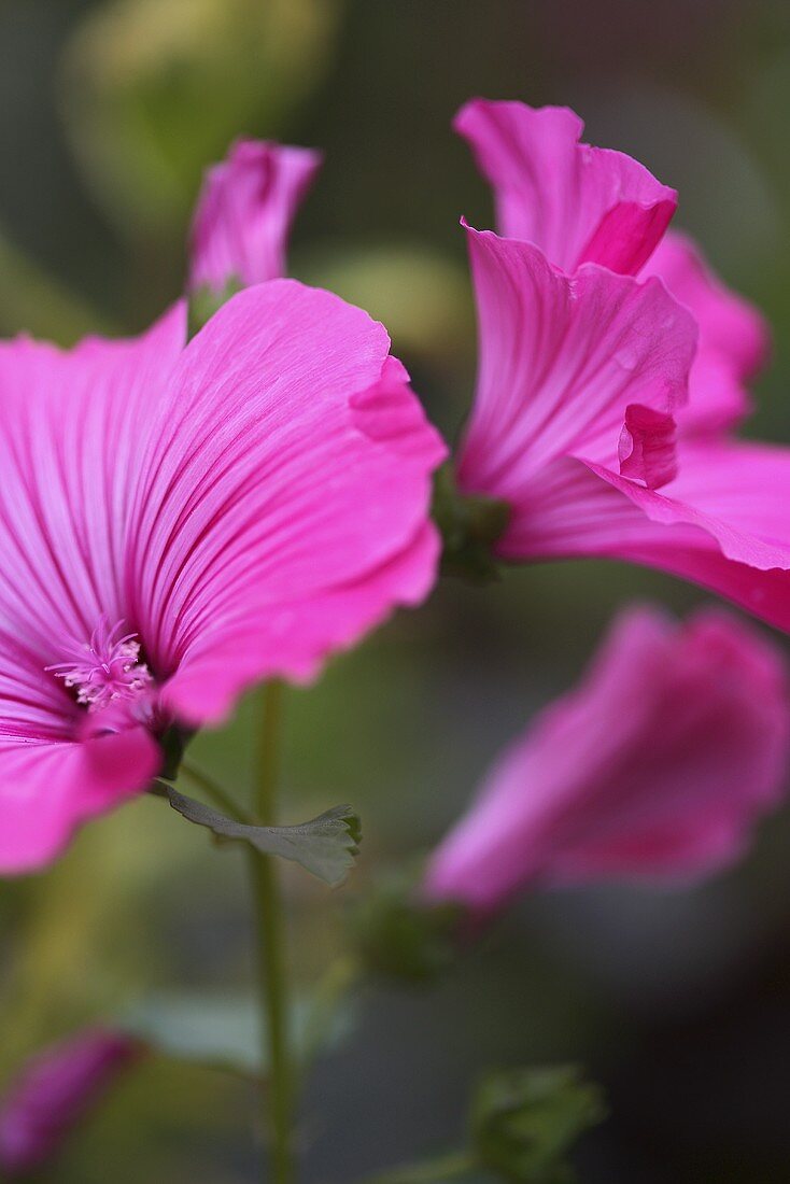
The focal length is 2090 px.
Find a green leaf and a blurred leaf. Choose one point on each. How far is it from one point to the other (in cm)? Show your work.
Green leaf: pixel (287, 842), depth ≈ 19.5 cm
Blurred leaf: pixel (224, 1029), depth ≈ 27.8 cm
Offset across the image ≈ 3.7 cm
Depth offset = 27.8 − 19.5 = 8.3 cm
Straight-line distance = √(offset across the image² + depth offset²) = √(3.7² + 8.3²) = 9.1 cm
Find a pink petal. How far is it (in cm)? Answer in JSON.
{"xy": [279, 497], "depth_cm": 19.6}
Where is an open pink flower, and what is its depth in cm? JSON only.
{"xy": [614, 236], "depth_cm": 20.9}
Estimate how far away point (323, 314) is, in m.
0.204
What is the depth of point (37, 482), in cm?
22.8
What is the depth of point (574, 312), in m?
0.210
